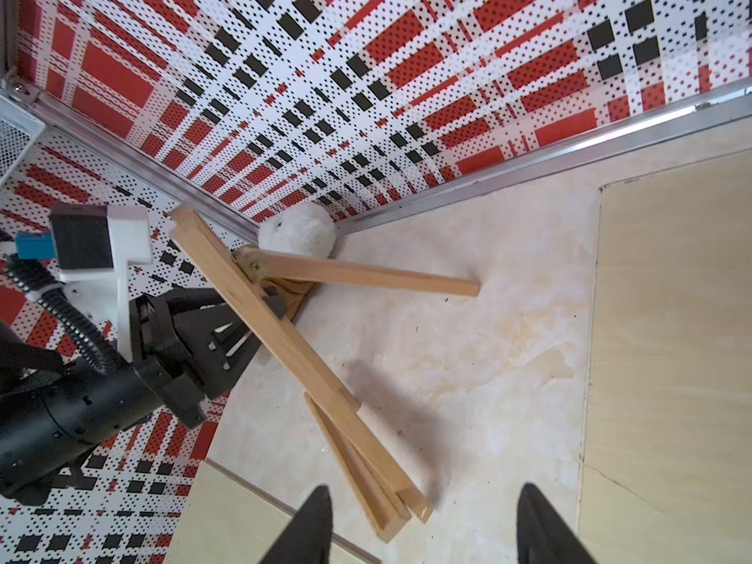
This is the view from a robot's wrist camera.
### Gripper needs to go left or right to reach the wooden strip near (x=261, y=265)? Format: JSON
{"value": "left"}

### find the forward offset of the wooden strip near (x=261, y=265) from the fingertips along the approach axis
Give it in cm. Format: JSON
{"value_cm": 16.4}

